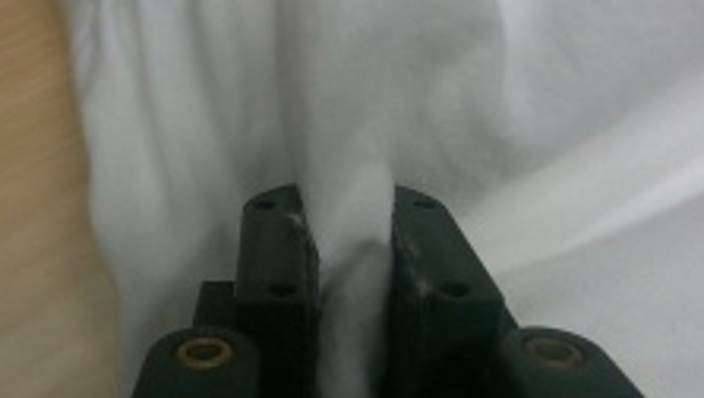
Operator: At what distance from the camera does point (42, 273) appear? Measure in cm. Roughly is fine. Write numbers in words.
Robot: eleven centimetres
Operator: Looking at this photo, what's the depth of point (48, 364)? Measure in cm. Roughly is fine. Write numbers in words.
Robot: ten centimetres
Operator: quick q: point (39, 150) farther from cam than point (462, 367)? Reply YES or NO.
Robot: YES
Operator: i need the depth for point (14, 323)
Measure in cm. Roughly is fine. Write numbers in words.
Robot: eleven centimetres
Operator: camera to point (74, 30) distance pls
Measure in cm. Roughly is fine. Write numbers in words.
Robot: twelve centimetres
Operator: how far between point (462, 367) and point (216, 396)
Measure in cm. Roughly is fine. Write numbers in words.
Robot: three centimetres
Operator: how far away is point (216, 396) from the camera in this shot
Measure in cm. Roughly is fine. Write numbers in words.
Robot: six centimetres
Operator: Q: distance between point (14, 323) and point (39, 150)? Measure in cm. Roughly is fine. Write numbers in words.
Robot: three centimetres
